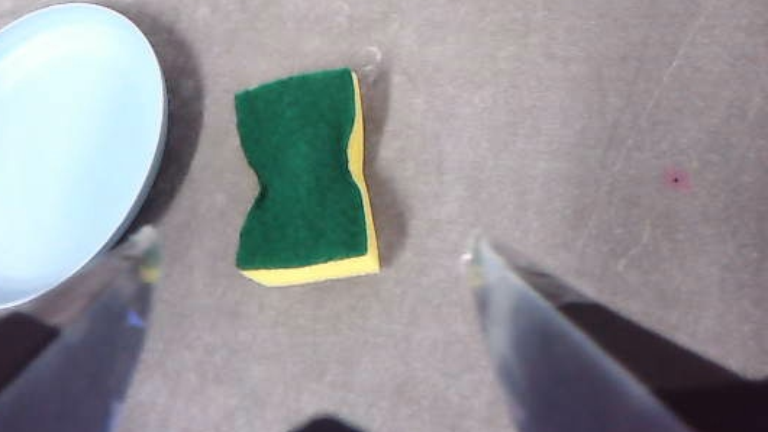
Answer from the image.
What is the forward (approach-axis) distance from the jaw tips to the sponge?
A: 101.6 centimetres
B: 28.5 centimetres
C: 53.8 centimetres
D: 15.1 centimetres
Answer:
D
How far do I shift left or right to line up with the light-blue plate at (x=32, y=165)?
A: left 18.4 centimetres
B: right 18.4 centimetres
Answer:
A
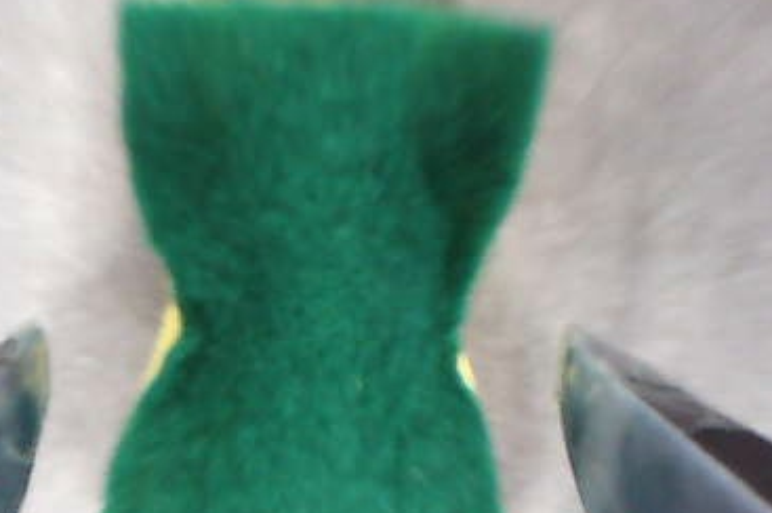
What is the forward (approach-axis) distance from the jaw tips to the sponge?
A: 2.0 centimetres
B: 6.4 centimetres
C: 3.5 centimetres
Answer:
A
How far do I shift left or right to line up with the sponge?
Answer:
Right 0.4 centimetres.
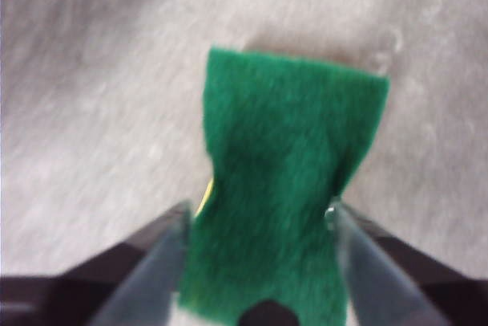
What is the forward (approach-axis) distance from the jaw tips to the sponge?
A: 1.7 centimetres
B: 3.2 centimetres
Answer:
A
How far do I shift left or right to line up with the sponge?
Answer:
Right 1.1 centimetres.
